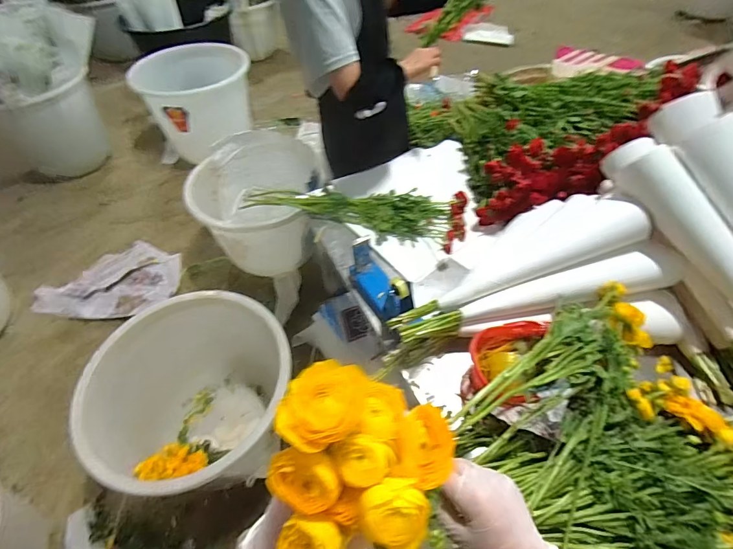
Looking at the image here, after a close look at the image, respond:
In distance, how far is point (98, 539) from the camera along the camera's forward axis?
1263mm

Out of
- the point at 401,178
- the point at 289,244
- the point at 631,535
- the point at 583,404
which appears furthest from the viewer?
the point at 289,244

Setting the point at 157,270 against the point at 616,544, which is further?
the point at 157,270

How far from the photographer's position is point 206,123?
2.511 metres

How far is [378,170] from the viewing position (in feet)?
3.831

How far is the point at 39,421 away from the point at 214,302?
893mm

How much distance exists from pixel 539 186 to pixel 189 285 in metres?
1.615

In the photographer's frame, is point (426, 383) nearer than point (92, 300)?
Yes

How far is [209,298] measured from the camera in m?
1.276

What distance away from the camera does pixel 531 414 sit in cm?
62.7

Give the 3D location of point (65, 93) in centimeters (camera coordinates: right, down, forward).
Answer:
(-164.3, -98.9, 218.9)

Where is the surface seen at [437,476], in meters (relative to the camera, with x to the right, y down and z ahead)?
(0.034, 0.097, 0.192)

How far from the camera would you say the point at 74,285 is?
6.336 ft

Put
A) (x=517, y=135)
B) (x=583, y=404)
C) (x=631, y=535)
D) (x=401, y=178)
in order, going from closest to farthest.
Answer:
(x=631, y=535)
(x=583, y=404)
(x=517, y=135)
(x=401, y=178)

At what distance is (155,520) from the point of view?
1249 mm

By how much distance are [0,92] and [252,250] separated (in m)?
1.535

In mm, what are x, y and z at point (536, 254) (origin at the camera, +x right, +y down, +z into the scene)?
(362, -42, 854)

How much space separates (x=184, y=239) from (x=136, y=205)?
361mm

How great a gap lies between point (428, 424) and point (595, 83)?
1211mm

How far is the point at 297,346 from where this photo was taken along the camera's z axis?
172.5 cm

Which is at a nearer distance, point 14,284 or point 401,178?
point 401,178

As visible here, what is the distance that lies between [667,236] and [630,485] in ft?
1.435

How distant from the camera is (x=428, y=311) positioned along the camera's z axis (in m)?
0.768
